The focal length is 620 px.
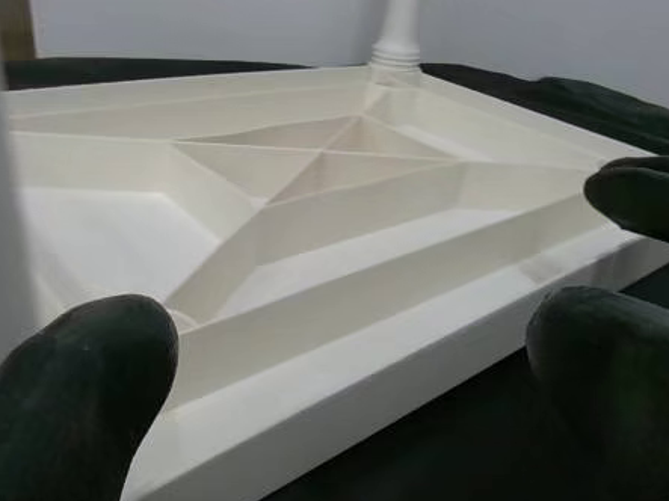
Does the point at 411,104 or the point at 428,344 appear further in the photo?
the point at 411,104

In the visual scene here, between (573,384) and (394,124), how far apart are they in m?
0.481

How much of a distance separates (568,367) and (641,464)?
18 millimetres

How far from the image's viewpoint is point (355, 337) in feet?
0.689

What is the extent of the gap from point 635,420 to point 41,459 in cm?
6.9

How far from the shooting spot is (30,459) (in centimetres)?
5.8

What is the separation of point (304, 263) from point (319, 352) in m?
0.087

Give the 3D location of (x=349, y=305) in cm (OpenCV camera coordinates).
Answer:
(0.5, 1.9, 21.5)

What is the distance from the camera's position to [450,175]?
36.4 centimetres

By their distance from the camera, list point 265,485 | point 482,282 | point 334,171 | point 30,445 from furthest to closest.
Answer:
point 334,171, point 482,282, point 265,485, point 30,445

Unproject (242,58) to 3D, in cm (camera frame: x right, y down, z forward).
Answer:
(-9.6, -20.0, 64.4)

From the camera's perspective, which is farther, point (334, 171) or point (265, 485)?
point (334, 171)

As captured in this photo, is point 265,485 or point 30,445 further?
point 265,485

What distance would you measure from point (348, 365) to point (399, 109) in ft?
1.315

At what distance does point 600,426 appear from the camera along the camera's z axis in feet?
0.275

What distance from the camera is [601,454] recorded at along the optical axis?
8.3cm

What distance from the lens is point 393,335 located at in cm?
21.2

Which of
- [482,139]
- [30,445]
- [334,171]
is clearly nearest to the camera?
[30,445]

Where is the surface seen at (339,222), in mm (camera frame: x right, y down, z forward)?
(2, -14, 308)

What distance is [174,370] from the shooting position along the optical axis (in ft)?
0.323

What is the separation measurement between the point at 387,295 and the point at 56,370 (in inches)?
6.64

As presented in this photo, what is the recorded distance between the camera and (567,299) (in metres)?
0.095

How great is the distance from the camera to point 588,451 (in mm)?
88
